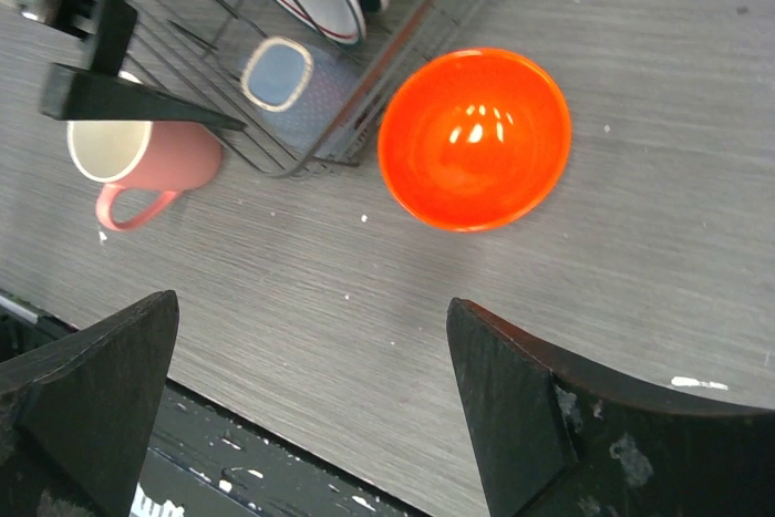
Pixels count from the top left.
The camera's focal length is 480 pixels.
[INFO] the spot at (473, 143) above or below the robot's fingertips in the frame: Above.
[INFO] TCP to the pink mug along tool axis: 22.7 centimetres.
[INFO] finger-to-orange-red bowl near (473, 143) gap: 21.4 centimetres.
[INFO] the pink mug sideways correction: 16.0 centimetres left.
